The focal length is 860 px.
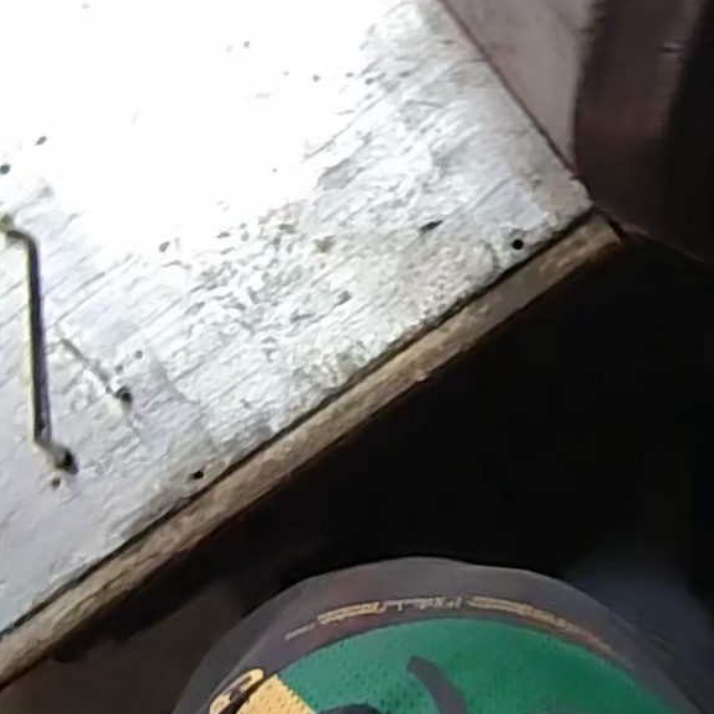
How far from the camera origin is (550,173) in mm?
579

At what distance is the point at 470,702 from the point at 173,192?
0.440 metres

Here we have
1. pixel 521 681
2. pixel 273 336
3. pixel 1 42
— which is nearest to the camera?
pixel 521 681

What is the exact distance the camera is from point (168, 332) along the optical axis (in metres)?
0.616

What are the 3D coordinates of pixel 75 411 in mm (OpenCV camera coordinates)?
(-201, 40, 620)

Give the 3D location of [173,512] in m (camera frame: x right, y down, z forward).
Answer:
(-0.128, 0.108, 0.602)

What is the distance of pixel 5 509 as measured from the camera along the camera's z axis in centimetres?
62.2

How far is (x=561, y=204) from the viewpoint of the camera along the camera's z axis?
575mm

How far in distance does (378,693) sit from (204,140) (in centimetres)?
43.7

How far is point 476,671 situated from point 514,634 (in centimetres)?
3.1

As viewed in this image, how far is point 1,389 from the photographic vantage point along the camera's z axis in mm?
633

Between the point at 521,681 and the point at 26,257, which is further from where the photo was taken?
the point at 26,257

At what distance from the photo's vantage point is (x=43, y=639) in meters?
0.612

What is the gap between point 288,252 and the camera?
1.992 feet

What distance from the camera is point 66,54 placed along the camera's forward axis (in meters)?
0.660

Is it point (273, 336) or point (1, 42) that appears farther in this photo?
point (1, 42)

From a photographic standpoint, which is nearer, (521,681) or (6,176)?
(521,681)

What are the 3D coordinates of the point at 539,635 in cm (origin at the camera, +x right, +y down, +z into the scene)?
(7.4, 11.4, 34.7)

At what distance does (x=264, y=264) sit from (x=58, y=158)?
183mm

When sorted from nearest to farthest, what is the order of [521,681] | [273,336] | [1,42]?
[521,681]
[273,336]
[1,42]

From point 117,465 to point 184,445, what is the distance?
5.1cm

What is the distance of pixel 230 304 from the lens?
610mm
